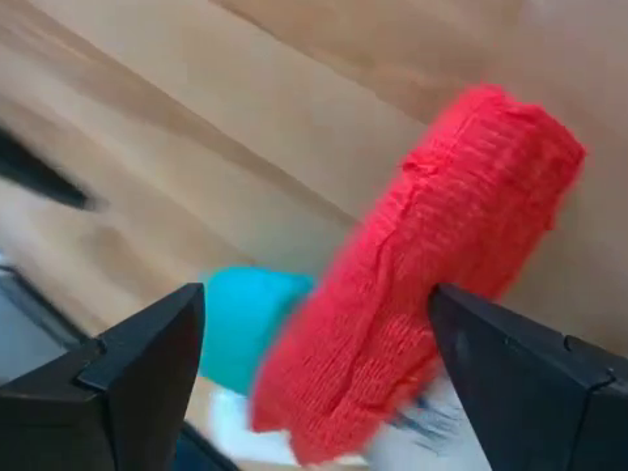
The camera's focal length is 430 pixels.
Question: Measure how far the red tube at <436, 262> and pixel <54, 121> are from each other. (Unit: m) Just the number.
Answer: 0.244

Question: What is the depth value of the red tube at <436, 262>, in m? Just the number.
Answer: 0.116

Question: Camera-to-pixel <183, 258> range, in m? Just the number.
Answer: 0.233

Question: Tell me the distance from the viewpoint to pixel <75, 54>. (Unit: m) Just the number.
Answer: 0.221

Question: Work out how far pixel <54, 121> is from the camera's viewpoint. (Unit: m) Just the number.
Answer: 0.248

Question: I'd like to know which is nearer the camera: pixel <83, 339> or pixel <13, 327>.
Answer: pixel <83, 339>

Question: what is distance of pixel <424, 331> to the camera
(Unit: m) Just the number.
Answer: 0.118

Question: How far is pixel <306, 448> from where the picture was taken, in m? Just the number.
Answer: 0.130

